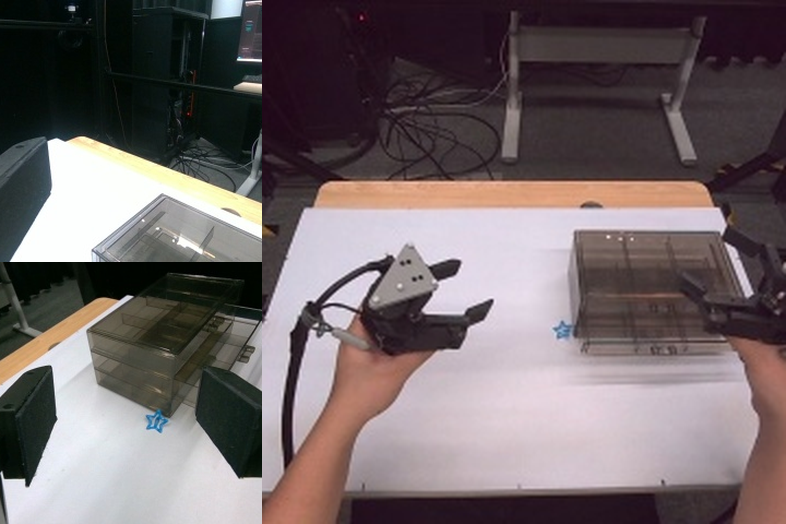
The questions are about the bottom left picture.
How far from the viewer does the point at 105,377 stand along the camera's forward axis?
36.8 cm

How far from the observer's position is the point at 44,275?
238.9 centimetres

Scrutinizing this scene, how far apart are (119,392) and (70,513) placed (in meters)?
0.184

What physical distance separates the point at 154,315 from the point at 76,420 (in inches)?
9.26

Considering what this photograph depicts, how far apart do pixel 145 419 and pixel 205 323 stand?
0.490ft

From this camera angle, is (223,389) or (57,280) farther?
(57,280)

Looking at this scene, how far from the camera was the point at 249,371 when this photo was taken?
39.6 cm

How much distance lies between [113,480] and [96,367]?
172mm

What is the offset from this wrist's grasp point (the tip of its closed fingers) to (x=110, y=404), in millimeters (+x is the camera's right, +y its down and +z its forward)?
(-32, 16, 253)

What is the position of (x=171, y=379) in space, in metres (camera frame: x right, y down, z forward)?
(0.047, -0.016, 0.289)

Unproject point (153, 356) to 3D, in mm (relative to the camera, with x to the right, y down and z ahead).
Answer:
(26, -43, 283)

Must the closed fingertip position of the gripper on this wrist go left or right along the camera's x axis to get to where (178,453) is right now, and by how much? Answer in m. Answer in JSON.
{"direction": "right", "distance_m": 0.058}

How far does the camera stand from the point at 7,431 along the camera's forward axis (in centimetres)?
7.4

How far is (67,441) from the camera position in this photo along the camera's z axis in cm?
32.2

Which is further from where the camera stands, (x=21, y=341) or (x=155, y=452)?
(x=21, y=341)

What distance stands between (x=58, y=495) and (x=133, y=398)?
0.167 metres

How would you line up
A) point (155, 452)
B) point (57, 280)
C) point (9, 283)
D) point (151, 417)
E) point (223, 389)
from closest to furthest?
point (223, 389) < point (155, 452) < point (151, 417) < point (9, 283) < point (57, 280)

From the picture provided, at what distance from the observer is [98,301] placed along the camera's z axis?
2.203 feet

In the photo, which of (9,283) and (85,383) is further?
(9,283)

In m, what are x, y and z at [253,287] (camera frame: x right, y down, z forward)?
(0.563, -0.487, 1.140)

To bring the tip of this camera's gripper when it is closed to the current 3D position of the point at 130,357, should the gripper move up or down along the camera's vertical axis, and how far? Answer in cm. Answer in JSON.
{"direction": "up", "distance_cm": 4.8}

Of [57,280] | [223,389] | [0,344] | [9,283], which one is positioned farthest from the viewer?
[57,280]

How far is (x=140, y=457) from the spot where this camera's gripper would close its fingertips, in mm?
201

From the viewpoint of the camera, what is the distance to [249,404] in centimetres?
6.8

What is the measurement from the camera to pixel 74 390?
0.391m

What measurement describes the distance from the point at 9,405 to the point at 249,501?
0.859ft

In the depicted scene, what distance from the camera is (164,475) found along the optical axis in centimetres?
27.8
